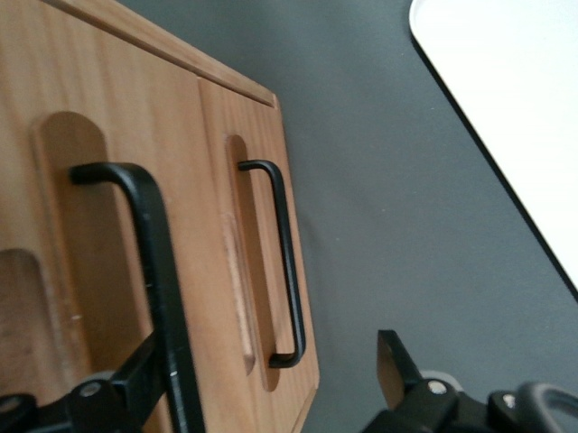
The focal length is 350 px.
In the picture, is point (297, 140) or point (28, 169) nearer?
point (28, 169)

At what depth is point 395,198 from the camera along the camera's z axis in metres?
0.361

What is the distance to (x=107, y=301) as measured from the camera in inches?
5.15

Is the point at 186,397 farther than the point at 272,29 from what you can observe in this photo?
No

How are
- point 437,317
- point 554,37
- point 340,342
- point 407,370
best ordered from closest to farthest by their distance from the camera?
point 407,370 → point 554,37 → point 437,317 → point 340,342

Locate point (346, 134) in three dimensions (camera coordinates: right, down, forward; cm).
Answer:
(5.6, -8.7, 36.6)

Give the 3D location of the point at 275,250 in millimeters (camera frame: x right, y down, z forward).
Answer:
(-16, 31, 321)

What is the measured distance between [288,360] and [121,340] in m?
0.174

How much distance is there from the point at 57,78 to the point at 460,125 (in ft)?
1.060

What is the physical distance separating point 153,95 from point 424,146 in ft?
0.860

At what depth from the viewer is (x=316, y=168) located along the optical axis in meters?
0.381

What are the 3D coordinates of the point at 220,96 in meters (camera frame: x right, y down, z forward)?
(-0.052, -0.088, 0.252)

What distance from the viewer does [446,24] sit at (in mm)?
321

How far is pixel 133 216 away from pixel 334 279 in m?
0.310

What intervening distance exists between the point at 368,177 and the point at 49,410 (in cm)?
32.2

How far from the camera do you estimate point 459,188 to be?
34.0 centimetres

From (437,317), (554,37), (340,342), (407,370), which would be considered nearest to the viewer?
(407,370)

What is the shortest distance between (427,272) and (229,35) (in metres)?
0.337

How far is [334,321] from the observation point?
0.403 m

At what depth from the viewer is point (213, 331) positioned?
0.679 ft

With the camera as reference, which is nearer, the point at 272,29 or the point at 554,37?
the point at 554,37

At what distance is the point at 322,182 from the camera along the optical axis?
1.252 feet

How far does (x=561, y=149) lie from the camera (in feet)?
1.012
